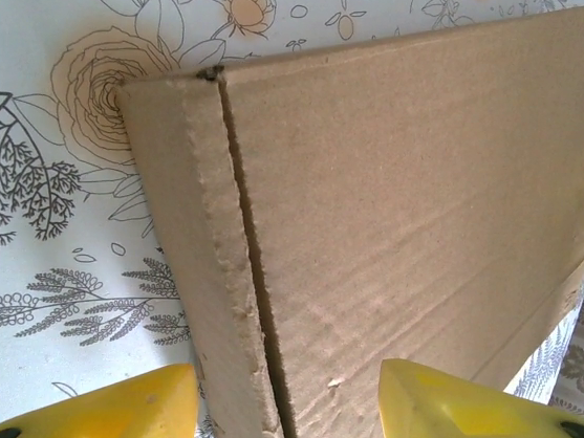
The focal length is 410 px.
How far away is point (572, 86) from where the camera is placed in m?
0.207

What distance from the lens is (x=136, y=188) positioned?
0.130m

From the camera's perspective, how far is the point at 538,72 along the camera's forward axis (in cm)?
17.7

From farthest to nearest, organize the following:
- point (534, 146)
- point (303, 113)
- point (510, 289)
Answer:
point (510, 289) → point (534, 146) → point (303, 113)

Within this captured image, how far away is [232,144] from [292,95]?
0.019 metres

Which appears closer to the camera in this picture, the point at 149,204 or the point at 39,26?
the point at 39,26

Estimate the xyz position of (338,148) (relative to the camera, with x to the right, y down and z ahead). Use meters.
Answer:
(0.012, -0.018, 0.108)

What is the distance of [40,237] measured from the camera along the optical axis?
115mm

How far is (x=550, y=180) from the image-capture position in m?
0.218

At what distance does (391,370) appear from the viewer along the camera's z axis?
0.084 meters

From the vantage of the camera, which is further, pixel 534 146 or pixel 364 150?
pixel 534 146

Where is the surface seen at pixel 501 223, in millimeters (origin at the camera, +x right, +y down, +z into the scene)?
(96, 2, 189)

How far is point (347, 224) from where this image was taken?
0.117 metres

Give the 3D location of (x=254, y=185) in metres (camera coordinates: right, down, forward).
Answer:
(-0.009, -0.007, 0.093)

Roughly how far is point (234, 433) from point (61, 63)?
132 millimetres

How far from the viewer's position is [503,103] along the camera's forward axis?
6.42 inches

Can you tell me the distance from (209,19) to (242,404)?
124mm

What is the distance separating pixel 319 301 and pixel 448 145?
72 mm

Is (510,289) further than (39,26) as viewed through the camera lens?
Yes

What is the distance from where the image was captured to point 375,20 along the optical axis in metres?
0.182

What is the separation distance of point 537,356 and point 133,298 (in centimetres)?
47.3

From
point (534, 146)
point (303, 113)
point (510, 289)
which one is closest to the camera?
point (303, 113)

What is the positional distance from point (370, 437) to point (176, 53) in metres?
0.153
